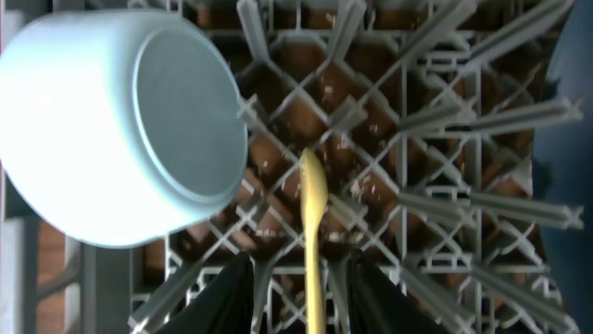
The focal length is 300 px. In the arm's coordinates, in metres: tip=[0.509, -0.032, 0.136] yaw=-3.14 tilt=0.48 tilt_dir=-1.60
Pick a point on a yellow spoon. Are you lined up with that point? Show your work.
Yellow spoon: at (313, 195)
Spot straight below the gripper: (291, 221)
Offset right in the image ≈ 0.014 m
Offset up in the image ≈ 0.021 m
Image right, in the arm's axes = (cos(yaw), sin(yaw)) = (cos(-3.14), sin(-3.14)) = (-1.000, -0.002)
Image up, in the arm's axes = (-sin(yaw), cos(yaw)) = (0.002, -1.000)
Move = offset right * image right + offset up * image up = 0.014 * (-1.000, -0.002) + 0.021 * (0.002, -1.000) = (-0.014, -0.021) m
Target = tip + move = (0.509, -0.032) + (-0.014, -0.021) = (0.495, -0.053) m
Distance to move = sqrt((-0.014)^2 + (-0.021)^2) = 0.025 m
Lined up (within 0.02 m)? 0.025 >= 0.02, so no
